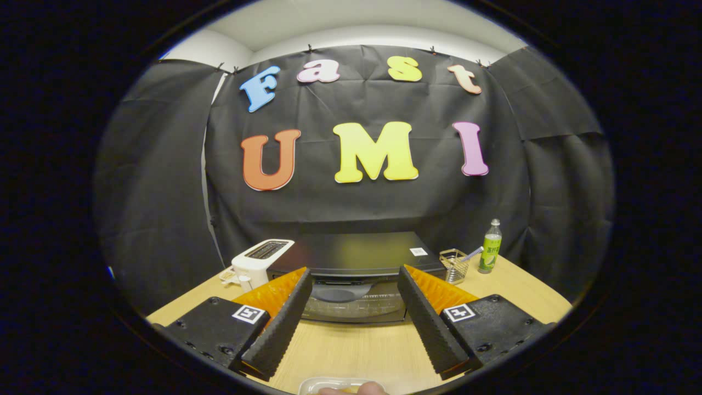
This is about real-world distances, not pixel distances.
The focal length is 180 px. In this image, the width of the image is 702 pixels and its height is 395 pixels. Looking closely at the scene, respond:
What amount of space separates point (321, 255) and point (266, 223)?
47.2 cm

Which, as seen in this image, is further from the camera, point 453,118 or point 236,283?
point 453,118

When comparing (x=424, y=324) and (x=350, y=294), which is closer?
(x=424, y=324)

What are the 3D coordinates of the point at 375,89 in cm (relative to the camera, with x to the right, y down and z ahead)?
(9.5, -61.8, 69.1)

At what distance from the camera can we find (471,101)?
64.7cm

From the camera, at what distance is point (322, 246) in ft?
1.316

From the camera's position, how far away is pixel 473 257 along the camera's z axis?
1.730 ft

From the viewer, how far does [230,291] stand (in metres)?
0.369

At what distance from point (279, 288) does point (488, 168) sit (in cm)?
90.9

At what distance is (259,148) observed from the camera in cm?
68.8

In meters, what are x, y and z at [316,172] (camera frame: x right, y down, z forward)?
(-0.160, -0.128, 0.692)

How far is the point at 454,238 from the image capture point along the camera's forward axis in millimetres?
675

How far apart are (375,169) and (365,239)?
36.0 cm

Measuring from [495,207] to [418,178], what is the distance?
44.4 cm

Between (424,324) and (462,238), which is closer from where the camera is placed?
(424,324)

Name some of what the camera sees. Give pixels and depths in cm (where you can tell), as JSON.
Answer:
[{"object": "black toaster oven", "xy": [356, 268], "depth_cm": 28.1}, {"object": "wooden desk", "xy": [356, 345]}, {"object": "wire basket", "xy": [455, 265]}, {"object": "white toaster", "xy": [258, 264], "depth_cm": 32.9}, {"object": "green bottle", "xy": [491, 247], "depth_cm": 39.2}]

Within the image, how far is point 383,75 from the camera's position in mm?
682

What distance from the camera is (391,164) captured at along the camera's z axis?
2.257 feet
